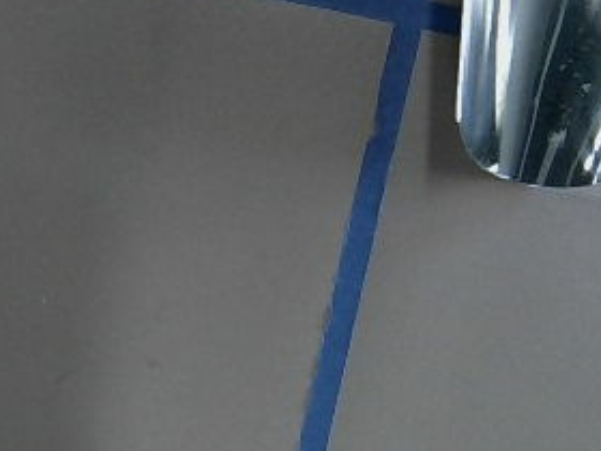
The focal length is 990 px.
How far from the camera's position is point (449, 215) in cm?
35.8

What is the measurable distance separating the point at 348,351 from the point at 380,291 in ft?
0.079

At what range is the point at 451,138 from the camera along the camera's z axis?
0.358 metres

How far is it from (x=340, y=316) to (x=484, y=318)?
5.1 centimetres

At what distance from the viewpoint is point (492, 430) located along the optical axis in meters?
0.360

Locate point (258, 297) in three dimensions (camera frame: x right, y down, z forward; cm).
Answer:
(-1.5, 2.5, 35.1)

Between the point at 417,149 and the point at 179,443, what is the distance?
0.134 metres

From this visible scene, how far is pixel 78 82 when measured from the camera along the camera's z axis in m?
0.345

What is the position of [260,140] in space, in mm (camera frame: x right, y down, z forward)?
(-14, -30, 351)

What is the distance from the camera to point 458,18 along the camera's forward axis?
0.358 meters

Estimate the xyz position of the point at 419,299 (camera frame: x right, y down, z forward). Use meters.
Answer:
(0.042, 0.026, 0.357)

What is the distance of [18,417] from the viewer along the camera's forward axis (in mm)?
343

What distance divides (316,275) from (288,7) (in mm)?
94

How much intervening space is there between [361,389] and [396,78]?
0.361ft

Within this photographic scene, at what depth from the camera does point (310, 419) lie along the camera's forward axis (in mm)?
353

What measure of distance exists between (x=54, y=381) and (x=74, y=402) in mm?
10

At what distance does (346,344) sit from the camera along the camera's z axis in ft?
1.162

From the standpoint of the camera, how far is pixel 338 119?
1.161ft
